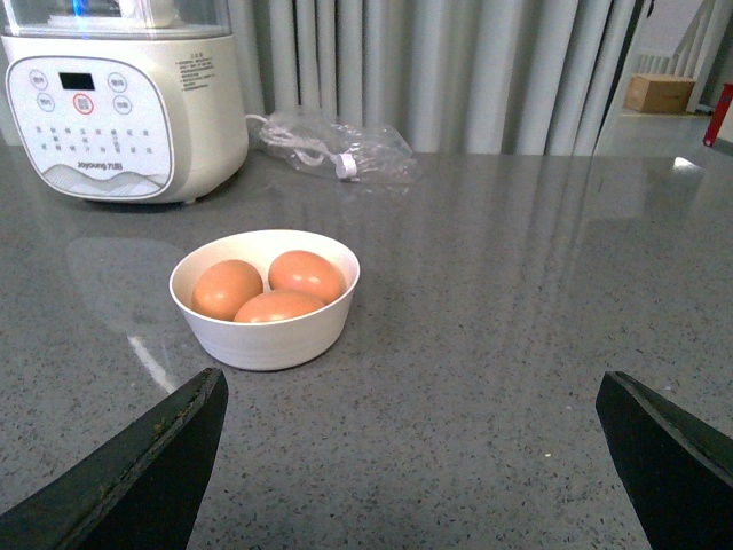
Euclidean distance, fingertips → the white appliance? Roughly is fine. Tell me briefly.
43 cm in a straight line.

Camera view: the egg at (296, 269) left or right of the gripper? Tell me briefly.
left

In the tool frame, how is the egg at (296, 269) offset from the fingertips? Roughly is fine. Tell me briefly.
Shift 6 cm left, 8 cm down and 19 cm forward.

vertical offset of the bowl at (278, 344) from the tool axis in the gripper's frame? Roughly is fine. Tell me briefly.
Shift 9 cm down.

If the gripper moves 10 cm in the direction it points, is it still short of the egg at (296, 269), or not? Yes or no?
Yes.

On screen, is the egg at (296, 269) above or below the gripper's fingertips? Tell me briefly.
In the shot, the egg at (296, 269) is above the gripper's fingertips.

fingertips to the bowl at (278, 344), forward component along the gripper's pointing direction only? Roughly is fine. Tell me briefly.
Roughly 13 cm.

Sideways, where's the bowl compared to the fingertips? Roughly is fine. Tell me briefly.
It's 6 cm left.

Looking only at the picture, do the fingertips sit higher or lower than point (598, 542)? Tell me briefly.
The fingertips are higher in the picture.

